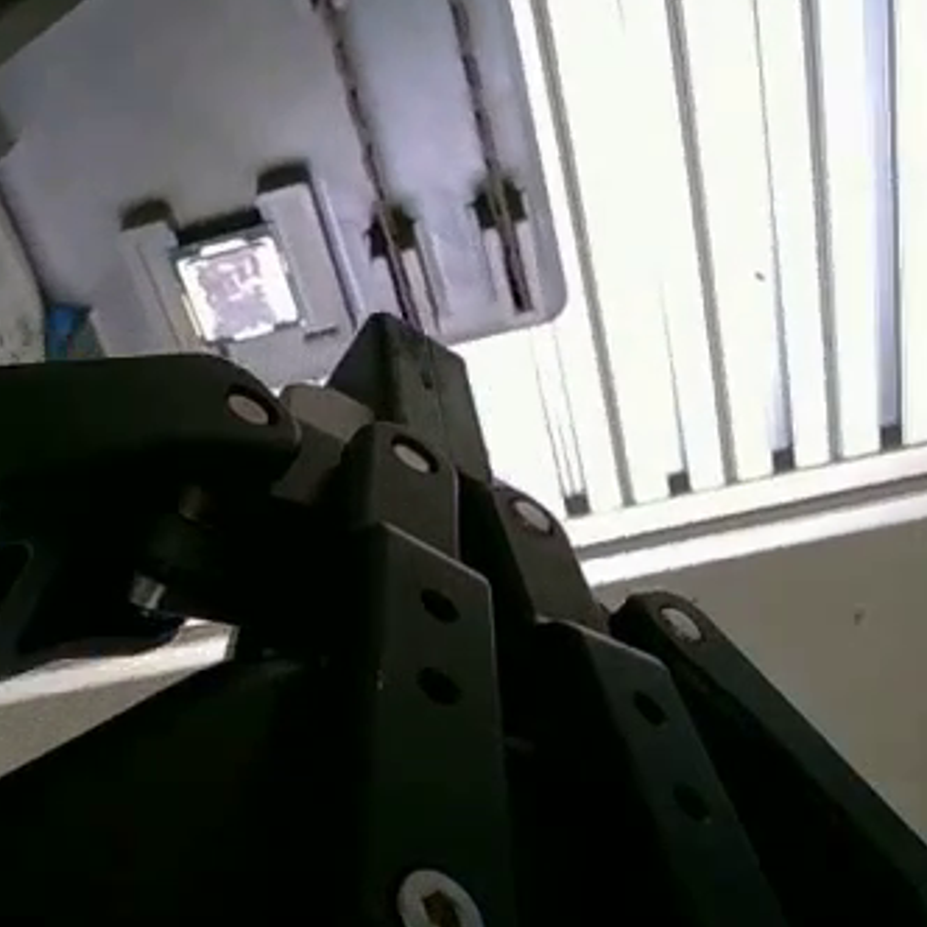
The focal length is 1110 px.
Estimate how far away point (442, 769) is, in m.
0.073
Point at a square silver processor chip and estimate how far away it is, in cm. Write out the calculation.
Pixel: (235, 277)
Edge pixels: (189, 302), (288, 274)
Span in pixels = √((288 − 189)² + (302 − 274)²) = 103 px
True span ≈ 3.5 cm
Depth = focal length × true span ÷ span in pixels = 1110 × 3.5 ÷ 103 = 37.7 cm
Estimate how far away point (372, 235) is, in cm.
36.3
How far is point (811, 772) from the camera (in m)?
0.099
